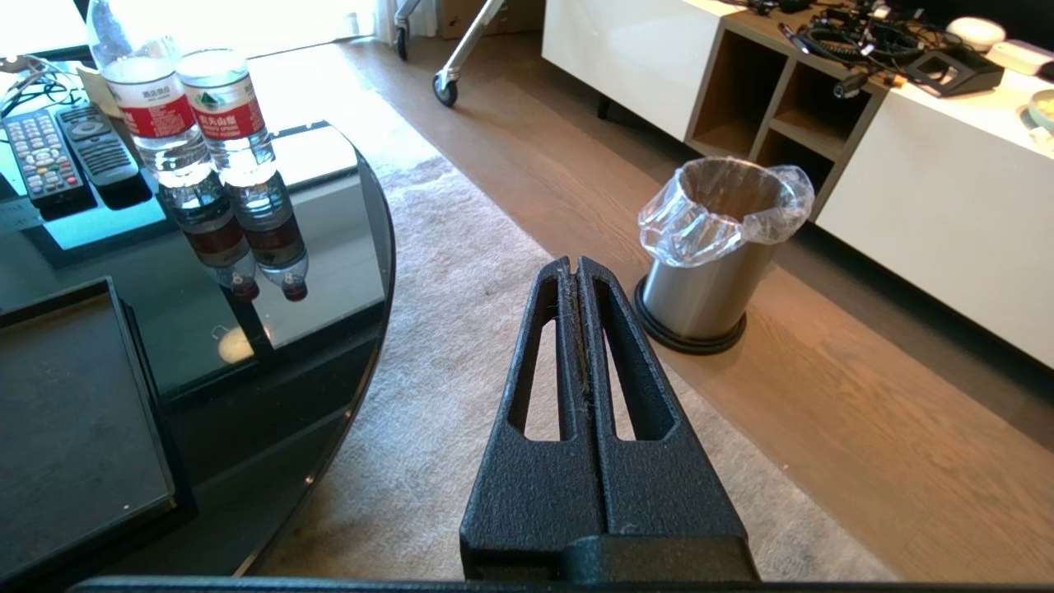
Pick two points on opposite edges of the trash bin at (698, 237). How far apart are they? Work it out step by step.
True size ≈ 23.0 cm
Opposite edges: (644, 207), (762, 273)
Size in the image = √((762 − 644)² + (273 − 207)²) = 135 px
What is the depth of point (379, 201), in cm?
57.5
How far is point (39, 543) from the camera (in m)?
0.314
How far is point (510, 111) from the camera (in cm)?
167.8
